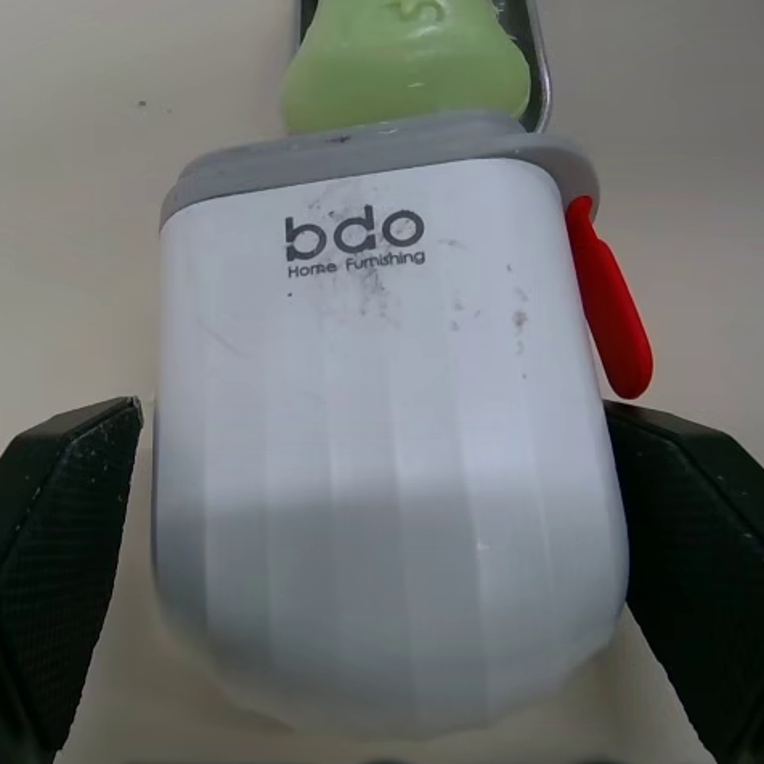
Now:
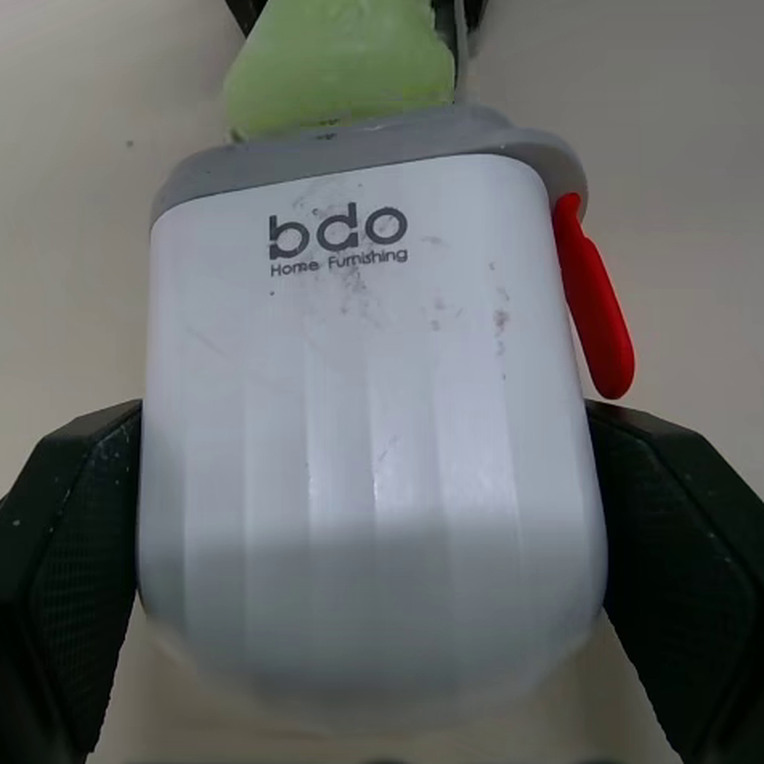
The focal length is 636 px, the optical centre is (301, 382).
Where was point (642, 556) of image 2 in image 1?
on the gripper
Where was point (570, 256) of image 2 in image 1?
on the gripper
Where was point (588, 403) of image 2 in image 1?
on the gripper
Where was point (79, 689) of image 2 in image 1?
on the gripper
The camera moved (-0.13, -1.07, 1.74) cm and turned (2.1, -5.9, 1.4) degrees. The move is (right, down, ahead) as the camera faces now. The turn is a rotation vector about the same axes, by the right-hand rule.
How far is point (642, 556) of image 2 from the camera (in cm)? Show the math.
In image 1: it moves with the camera, so can't triangulate
Depth by eye ≈ 7.3 cm
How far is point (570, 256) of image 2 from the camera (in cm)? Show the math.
In image 1: it moves with the camera, so can't triangulate
Depth by eye ≈ 9.8 cm
